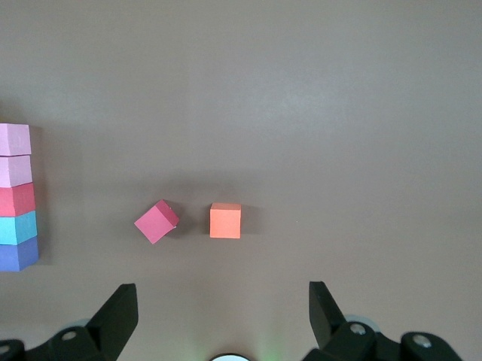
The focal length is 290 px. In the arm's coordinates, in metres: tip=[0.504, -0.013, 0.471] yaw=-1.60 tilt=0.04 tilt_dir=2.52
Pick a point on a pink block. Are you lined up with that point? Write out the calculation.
Pink block: at (160, 219)
Spot straight below the gripper: (240, 177)
Error right in the picture ≈ -0.161 m
Error up in the picture ≈ -0.077 m
Picture right, in the arm's axes = (cos(yaw), sin(yaw)) = (cos(-1.60), sin(-1.60)) = (-0.029, -1.000)
Picture up, in the arm's axes = (-sin(yaw), cos(yaw)) = (1.000, -0.029)
Move = error right × picture right + error up × picture up = -0.161 × (-0.029, -1.000) + (-0.077) × (1.000, -0.029) = (-0.072, 0.163) m
New position = tip + move = (0.504, -0.013) + (-0.072, 0.163) = (0.432, 0.150) m
Distance to move = √((-0.072)² + 0.163²) = 0.178 m
Lined up (within 0.02 m)? 0.178 ≥ 0.02, so no
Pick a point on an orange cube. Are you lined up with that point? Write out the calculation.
Orange cube: at (224, 213)
Spot straight below the gripper: (240, 177)
Error right in the picture ≈ -0.031 m
Error up in the picture ≈ -0.067 m
Picture right, in the arm's axes = (cos(yaw), sin(yaw)) = (cos(-1.60), sin(-1.60)) = (-0.029, -1.000)
Picture up, in the arm's axes = (-sin(yaw), cos(yaw)) = (1.000, -0.029)
Move = error right × picture right + error up × picture up = -0.031 × (-0.029, -1.000) + (-0.067) × (1.000, -0.029) = (-0.066, 0.033) m
New position = tip + move = (0.504, -0.013) + (-0.066, 0.033) = (0.438, 0.020) m
Distance to move = √((-0.066)² + 0.033²) = 0.074 m
Lined up (within 0.02 m)? 0.074 ≥ 0.02, so no
